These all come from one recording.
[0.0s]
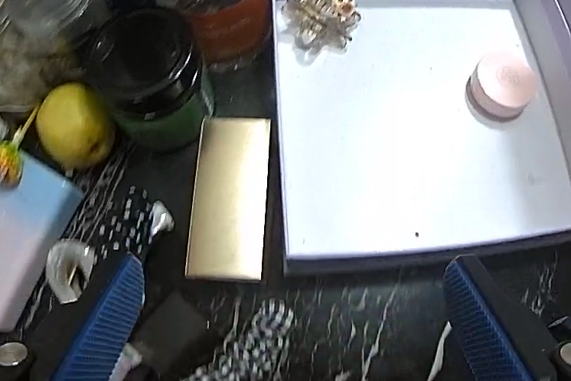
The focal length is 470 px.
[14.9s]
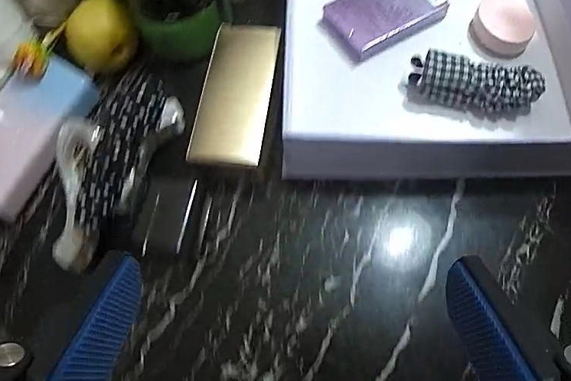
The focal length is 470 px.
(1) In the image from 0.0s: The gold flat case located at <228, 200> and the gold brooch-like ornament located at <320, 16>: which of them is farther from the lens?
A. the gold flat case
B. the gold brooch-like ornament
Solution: B
